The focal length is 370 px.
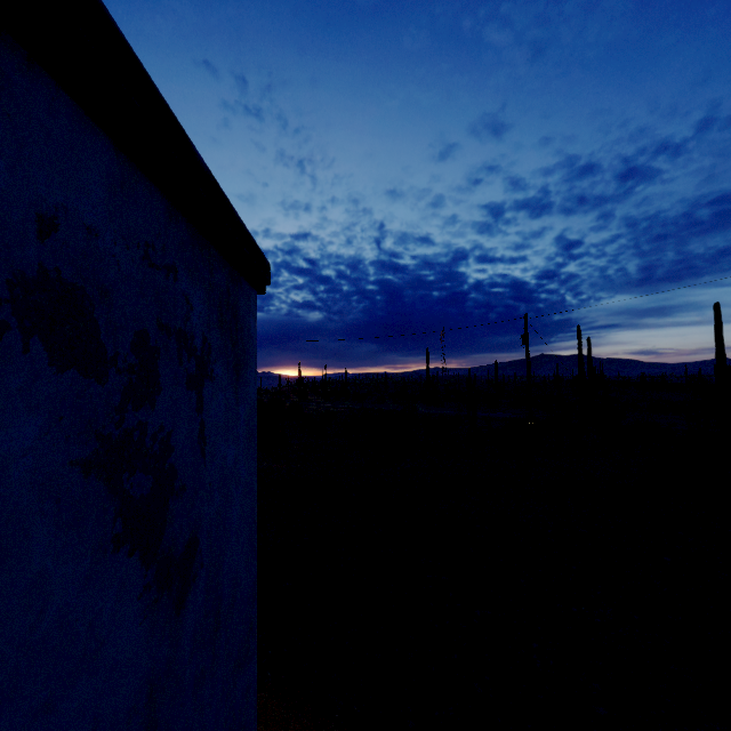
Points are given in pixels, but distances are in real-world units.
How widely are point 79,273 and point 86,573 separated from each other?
832 mm

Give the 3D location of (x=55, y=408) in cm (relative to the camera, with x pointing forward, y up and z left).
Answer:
(92, -11, 78)

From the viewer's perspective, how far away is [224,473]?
2.13 meters

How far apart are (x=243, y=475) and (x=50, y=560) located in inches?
64.6

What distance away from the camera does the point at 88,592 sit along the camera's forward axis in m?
1.02

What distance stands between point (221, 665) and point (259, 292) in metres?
2.45

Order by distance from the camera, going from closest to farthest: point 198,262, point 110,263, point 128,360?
point 110,263 → point 128,360 → point 198,262

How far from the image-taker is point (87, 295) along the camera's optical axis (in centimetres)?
104

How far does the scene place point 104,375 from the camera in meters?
1.10

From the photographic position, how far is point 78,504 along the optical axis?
0.99 m

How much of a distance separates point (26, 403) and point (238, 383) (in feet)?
5.19

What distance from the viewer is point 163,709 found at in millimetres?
1416

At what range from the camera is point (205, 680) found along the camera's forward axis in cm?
181

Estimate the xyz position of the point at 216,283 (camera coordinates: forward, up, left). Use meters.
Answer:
(2.04, 0.46, 0.83)

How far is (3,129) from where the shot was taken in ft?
2.59

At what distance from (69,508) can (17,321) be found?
1.62 ft

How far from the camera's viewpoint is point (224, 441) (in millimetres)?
2137

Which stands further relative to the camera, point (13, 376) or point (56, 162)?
point (56, 162)

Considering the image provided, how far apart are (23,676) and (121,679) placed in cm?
46

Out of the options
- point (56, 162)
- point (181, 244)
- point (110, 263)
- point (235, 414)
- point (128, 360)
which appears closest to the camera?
point (56, 162)

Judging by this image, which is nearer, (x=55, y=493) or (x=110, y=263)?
(x=55, y=493)

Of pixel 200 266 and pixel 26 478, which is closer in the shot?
pixel 26 478

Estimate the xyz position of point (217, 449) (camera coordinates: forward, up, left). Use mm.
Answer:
(2025, -465, 820)
